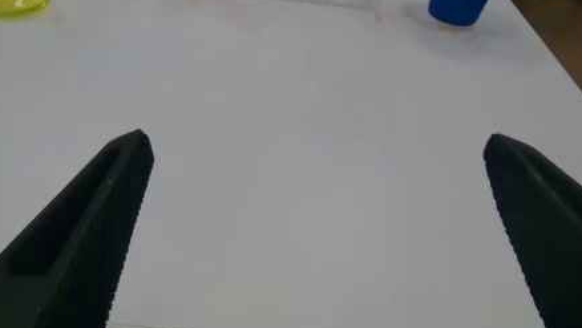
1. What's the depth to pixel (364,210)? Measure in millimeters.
It's roughly 293 mm from the lens.
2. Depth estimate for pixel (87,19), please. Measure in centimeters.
Around 43.7 cm.
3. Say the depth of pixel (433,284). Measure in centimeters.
The depth is 25.8 cm.
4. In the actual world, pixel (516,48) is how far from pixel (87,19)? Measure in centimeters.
That's roughly 46.7 cm.
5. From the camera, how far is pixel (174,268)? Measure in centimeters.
Depth: 24.6 cm.
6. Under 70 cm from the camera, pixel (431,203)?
Yes.
